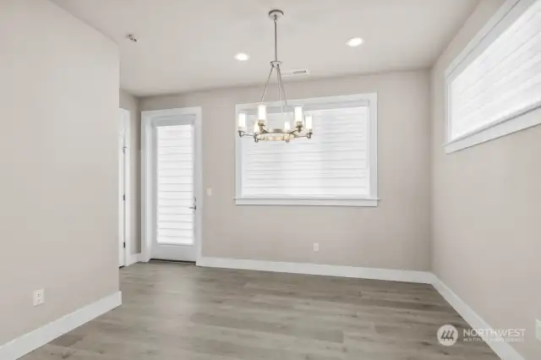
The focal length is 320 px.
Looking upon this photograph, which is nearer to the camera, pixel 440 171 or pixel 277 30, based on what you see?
pixel 277 30

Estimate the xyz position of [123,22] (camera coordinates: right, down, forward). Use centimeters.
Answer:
(-135, -145, 292)

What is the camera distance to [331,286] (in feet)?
13.1

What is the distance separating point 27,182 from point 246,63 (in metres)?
2.61

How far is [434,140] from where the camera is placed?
397 cm

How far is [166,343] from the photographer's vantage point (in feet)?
8.29

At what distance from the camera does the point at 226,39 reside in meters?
3.26

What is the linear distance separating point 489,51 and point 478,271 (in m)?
1.81

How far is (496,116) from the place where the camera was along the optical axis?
8.06ft

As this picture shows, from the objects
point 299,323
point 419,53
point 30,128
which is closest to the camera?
point 30,128

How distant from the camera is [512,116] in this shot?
210 centimetres

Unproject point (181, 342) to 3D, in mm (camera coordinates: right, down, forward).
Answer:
(-714, 1304, 2539)

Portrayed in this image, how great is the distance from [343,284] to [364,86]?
2.67 metres

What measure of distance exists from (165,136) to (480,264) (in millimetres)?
4673

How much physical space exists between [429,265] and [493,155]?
220 cm

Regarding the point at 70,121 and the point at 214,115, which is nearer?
the point at 70,121

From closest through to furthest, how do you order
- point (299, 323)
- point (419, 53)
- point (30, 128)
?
1. point (30, 128)
2. point (299, 323)
3. point (419, 53)

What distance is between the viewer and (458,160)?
3.14 metres

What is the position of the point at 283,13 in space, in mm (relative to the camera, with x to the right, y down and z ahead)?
(115, -1454, 2773)

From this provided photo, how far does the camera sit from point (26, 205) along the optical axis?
2389mm

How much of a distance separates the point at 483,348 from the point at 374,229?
6.57 feet

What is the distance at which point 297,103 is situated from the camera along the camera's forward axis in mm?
4664
